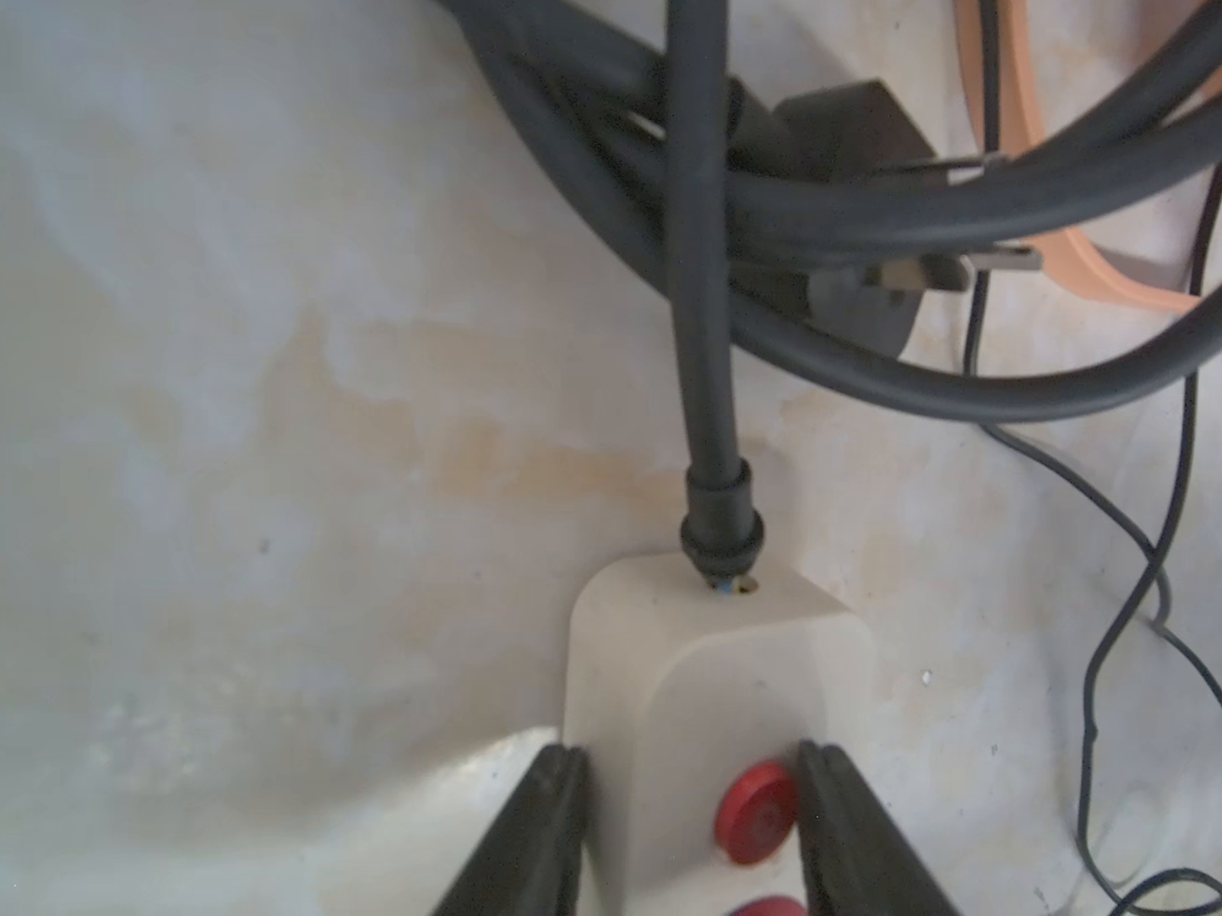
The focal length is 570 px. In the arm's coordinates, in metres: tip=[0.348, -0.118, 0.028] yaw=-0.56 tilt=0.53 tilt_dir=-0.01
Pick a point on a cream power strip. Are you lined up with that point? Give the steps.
Cream power strip: at (707, 694)
Going straight down, the gripper lands at: (675, 763)
Error right in the image ≈ -0.001 m
Error up in the image ≈ 0.018 m
Image right, in the arm's axes = (cos(yaw), sin(yaw)) = (cos(-0.56), sin(-0.56)) = (0.847, -0.531)
Image up, in the arm's axes = (-sin(yaw), cos(yaw)) = (0.531, 0.847)
Move = error right × image right + error up × image up = -0.001 × (0.847, -0.531) + 0.018 × (0.531, 0.847) = (0.009, 0.016) m
Target = tip + move = (0.348, -0.118) + (0.009, 0.016) = (0.357, -0.102) m
Distance to move = √(0.009² + 0.016²) = 0.018 m
Lined up (within 0.02 m)? 0.018 < 0.02, so yes
